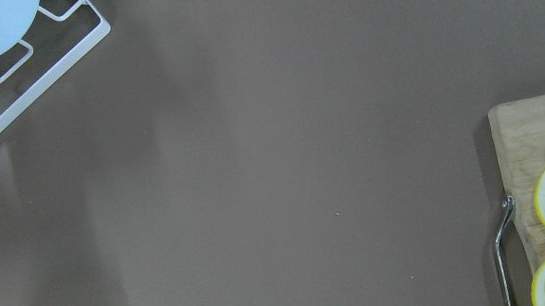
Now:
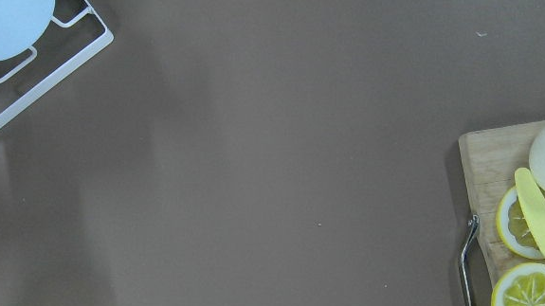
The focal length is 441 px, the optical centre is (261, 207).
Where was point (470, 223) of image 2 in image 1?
[505, 205]
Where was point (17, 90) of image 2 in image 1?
[17, 90]
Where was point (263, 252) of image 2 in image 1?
[277, 246]
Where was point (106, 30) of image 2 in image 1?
[102, 21]
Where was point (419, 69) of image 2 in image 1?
[440, 38]
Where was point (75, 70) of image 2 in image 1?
[74, 65]
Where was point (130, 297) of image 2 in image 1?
[142, 297]
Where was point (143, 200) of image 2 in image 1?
[150, 196]
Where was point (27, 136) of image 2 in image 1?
[30, 137]
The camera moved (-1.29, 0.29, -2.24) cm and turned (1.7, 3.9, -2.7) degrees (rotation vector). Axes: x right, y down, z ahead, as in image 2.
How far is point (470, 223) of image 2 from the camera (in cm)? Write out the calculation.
Same point in image 1: (505, 205)
Lens distortion: small
With the camera's turn undone = (505, 205) rotated by (-1.7, -3.9, 2.7) degrees = (467, 228)
Parallax in y = 228 - 223 = 5 px, too small to triangulate
Depth by eye ~ 33.9 cm
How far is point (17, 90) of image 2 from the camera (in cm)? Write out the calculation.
Same point in image 1: (17, 90)
Lens distortion: small
With the camera's turn undone = (17, 90) rotated by (-1.7, -3.9, 2.7) degrees = (-16, 87)
Parallax in x = -16 - 17 = -33 px
Pixels from centre = -16 - 261 = -277 px
Depth = (focal length * move right - pixels from centre * move ahead) / parallax = (441 * (-1.29) - (-277) * (-2.24)) / (-33) = (-568.89 - 620.48) / (-33) = -1189.37 / (-33) = 36.0 cm
